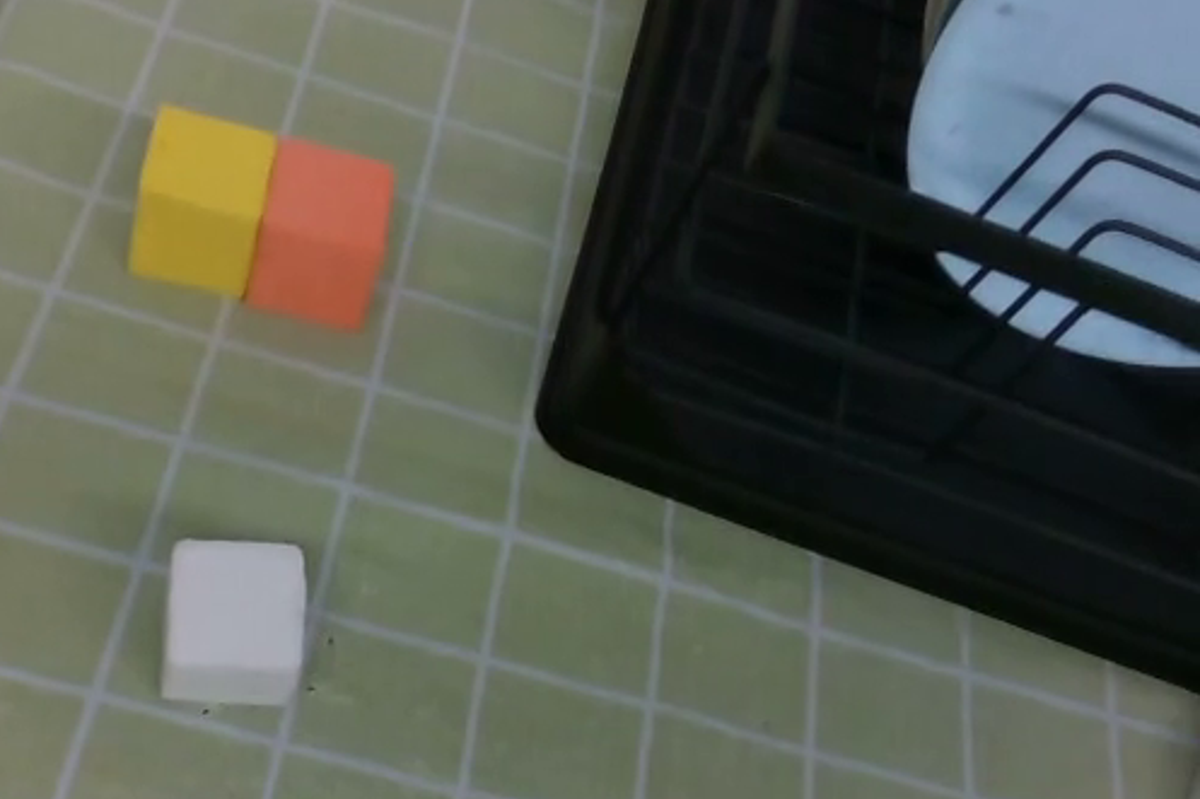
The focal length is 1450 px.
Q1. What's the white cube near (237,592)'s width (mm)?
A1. Looks like 35 millimetres.

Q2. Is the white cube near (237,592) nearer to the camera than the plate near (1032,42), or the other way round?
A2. The white cube is closer to the camera.

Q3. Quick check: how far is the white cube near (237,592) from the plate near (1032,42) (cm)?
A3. About 30 centimetres, straight-line.

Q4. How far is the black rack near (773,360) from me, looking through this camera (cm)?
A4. Depth: 49 centimetres.

